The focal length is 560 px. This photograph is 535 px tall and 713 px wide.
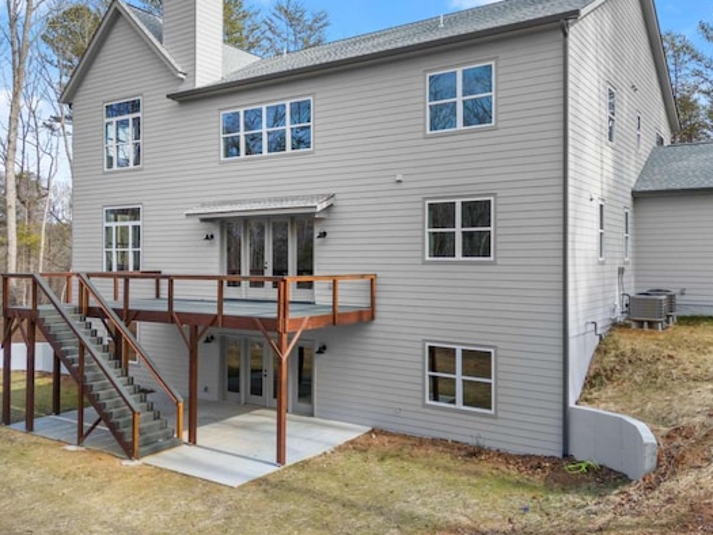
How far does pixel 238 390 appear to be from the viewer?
13.2 metres

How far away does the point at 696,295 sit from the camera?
12.9 meters

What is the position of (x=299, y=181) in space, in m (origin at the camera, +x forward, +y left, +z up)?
(11.91, 1.22, 1.86)

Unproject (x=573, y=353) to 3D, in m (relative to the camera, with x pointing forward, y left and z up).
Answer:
(9.23, -3.63, -1.43)

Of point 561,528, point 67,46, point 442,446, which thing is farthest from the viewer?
point 67,46

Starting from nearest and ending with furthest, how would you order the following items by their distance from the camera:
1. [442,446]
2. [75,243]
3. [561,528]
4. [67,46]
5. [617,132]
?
[561,528], [442,446], [617,132], [75,243], [67,46]

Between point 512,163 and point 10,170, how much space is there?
17749 millimetres

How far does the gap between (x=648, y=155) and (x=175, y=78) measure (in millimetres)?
12465

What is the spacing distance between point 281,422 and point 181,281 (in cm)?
609

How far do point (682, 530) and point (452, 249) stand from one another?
5782 mm

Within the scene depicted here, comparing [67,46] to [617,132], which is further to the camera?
[67,46]

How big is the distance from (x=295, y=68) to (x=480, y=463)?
333 inches

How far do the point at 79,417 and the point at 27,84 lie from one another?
21.7m

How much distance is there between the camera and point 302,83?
466 inches

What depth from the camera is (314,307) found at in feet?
35.2

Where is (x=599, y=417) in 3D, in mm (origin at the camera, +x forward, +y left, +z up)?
(8476, -3718, -2288)

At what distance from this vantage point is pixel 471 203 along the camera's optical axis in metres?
9.92

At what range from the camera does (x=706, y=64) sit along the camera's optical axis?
24.5 metres

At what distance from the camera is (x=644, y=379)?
9744mm

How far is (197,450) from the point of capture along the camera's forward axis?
32.4 ft

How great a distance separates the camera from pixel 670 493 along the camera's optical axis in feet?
20.9

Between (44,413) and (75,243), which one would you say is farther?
(75,243)
